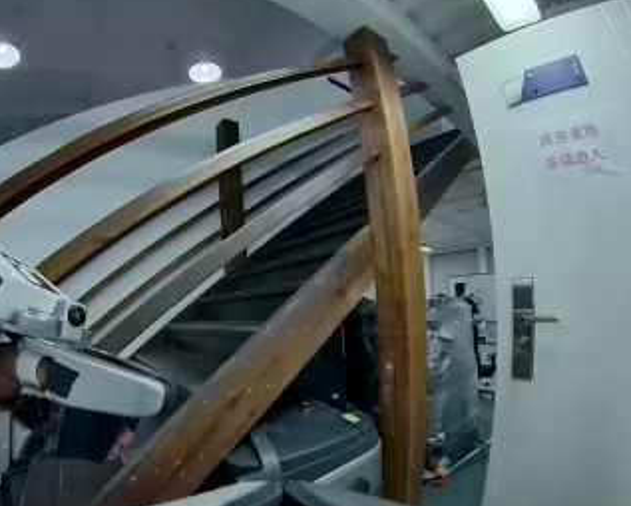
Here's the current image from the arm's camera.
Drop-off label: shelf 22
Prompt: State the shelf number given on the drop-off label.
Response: The drop-off label gives shelf 22.

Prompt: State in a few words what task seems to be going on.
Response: Unclear, possibly approaching a door

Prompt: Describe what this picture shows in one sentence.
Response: A wooden staircase with dark steps and brown railings stands beside a white door with a metal handle, with white and grey robotic equipment at the left edge and wrapped items in the background.

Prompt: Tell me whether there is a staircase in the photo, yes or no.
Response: Yes, there is a staircase in the photo.

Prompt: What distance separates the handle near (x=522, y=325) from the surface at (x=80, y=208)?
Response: 100.8 inches

